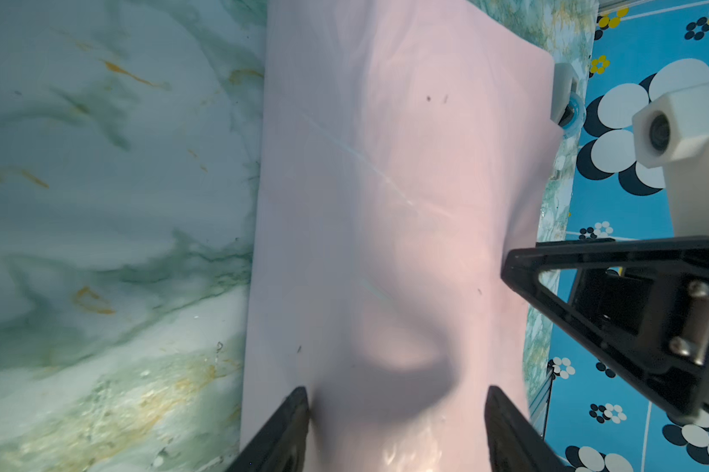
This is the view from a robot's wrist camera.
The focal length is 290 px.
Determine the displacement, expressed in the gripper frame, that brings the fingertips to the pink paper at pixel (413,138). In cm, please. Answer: Right 0.7 cm, then up 7.3 cm, then forward 3.4 cm
